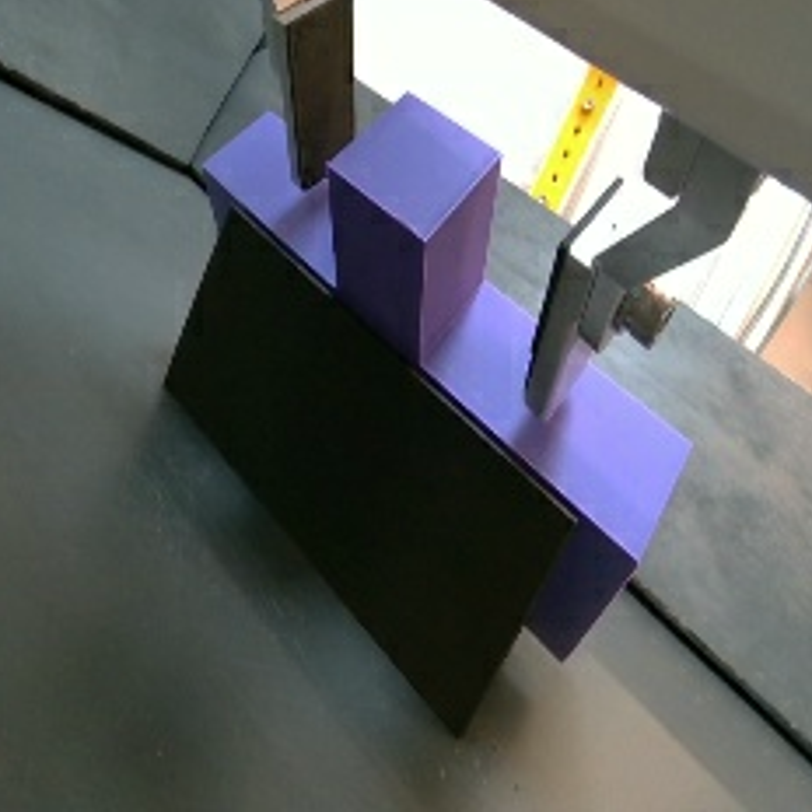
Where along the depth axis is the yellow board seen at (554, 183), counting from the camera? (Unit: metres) approximately 0.533 metres
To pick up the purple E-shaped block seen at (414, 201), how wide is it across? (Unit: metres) approximately 0.048 metres
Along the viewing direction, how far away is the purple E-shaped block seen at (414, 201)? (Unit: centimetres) approximately 12.3 centimetres
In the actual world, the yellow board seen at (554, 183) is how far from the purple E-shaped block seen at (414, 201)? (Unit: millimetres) approximately 452 millimetres
